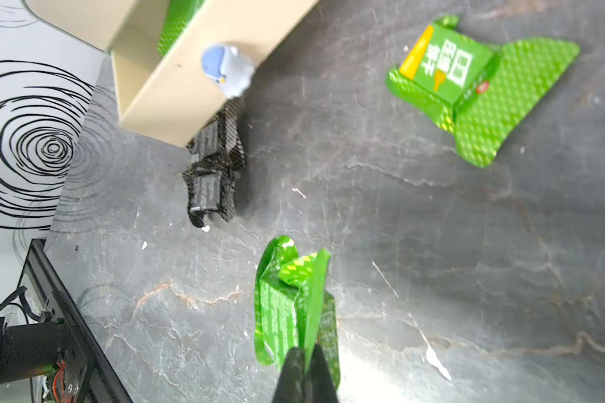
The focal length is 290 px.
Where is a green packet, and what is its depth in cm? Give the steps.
Position in the image: (474, 85)
Edges: (428, 26), (530, 110)
Apparent size = sqrt((530 - 428)^2 + (110 - 26)^2) = 132 px
Actual size: about 7.2 cm
Distance = focal length * actual size / apparent size = 290 * 7.2 / 132 = 15.8 cm
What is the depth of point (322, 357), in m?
0.086
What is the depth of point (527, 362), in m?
0.136
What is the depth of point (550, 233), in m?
0.140
